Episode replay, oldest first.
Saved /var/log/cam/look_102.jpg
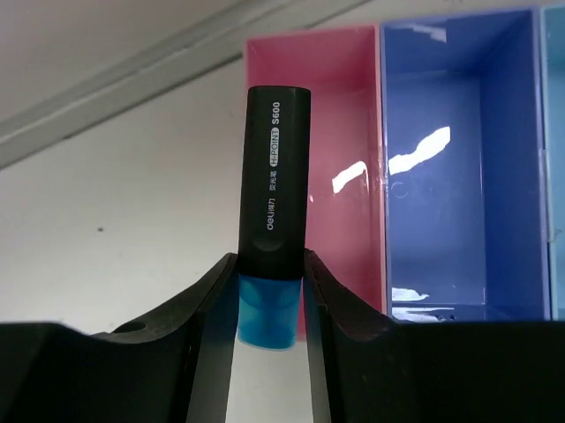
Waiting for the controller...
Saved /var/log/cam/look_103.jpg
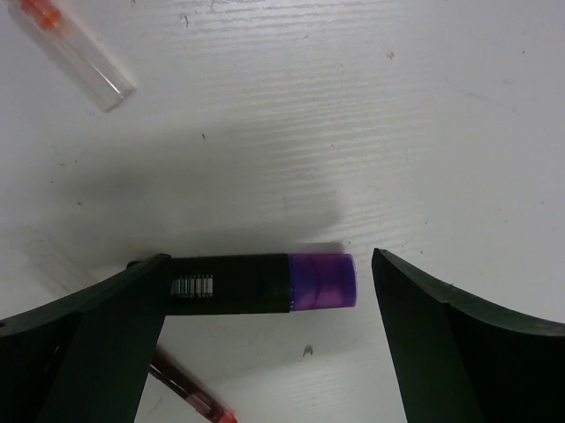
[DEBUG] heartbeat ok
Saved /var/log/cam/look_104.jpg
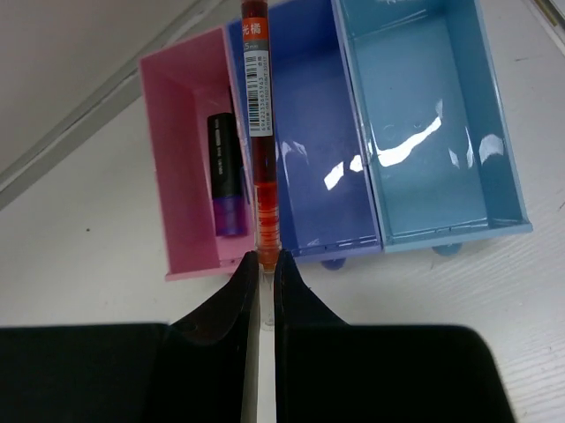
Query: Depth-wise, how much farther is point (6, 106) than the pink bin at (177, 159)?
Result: Point (6, 106) sits 6.2 cm further back.
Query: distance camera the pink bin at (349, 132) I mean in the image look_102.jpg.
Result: Close to 24.5 cm.
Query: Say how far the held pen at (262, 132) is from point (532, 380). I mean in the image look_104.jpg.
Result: That's roughly 25.4 cm.
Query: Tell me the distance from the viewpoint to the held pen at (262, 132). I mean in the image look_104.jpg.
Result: Maybe 11.8 cm.
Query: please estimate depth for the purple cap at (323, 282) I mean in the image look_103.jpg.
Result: Its depth is about 16.2 cm.
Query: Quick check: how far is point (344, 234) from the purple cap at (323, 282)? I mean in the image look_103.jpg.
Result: That's roughly 2.7 cm.
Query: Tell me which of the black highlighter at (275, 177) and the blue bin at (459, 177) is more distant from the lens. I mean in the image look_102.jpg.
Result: The blue bin sits farther back.
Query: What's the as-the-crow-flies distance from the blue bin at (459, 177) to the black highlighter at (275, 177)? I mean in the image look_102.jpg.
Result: I get 16.0 cm.
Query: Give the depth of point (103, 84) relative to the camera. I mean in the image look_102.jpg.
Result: Point (103, 84) sits about 29.3 cm away.
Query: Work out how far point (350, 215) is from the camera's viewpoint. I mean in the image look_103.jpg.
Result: I'd say 17.0 cm.
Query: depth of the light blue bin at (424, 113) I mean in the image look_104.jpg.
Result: Roughly 25.3 cm.
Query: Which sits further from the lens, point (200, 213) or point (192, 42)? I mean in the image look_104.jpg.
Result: Point (200, 213) is more distant.
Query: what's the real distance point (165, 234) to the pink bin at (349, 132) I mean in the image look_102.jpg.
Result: Best guess: 16.0 cm.
